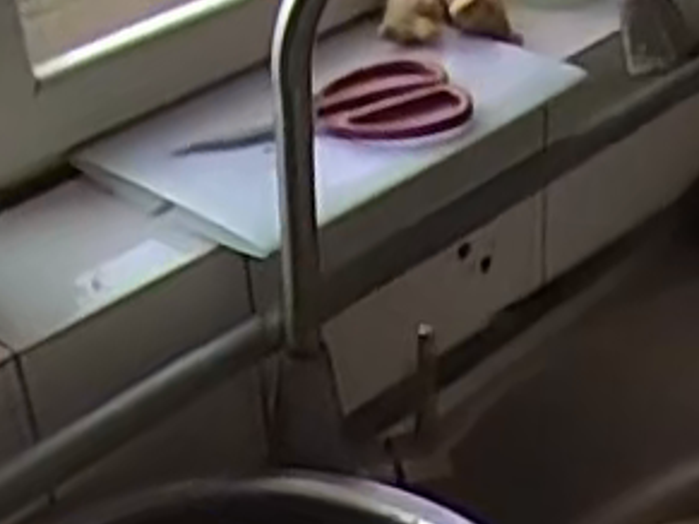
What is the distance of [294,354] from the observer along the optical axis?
70.1 cm

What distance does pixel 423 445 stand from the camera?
2.485 feet

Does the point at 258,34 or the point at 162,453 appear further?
the point at 258,34

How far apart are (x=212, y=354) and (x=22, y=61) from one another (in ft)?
0.614

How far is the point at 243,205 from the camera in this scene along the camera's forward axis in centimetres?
72.8

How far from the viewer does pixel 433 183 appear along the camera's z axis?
30.57 inches

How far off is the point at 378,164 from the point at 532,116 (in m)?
0.112

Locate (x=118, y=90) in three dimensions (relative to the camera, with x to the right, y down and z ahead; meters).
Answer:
(-0.126, -0.093, 0.780)

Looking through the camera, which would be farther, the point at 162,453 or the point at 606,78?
the point at 606,78

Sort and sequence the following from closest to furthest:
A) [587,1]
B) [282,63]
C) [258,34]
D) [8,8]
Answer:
[282,63], [8,8], [258,34], [587,1]

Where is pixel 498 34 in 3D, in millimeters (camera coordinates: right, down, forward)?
(92, -139, 883)

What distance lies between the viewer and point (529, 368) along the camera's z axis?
982mm

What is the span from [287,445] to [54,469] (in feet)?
0.433

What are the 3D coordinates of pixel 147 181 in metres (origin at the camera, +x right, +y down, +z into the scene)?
(-0.107, -0.042, 0.757)

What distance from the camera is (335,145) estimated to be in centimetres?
76.9

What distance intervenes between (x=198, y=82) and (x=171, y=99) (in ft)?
0.059

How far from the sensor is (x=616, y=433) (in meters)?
1.040

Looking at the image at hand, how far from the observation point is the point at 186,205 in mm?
739

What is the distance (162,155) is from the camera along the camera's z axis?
0.778 m

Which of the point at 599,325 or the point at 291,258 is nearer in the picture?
the point at 291,258

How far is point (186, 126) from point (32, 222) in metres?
0.100

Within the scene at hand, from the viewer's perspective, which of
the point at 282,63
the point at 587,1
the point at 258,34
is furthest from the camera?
the point at 587,1

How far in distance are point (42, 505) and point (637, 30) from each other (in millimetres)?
352
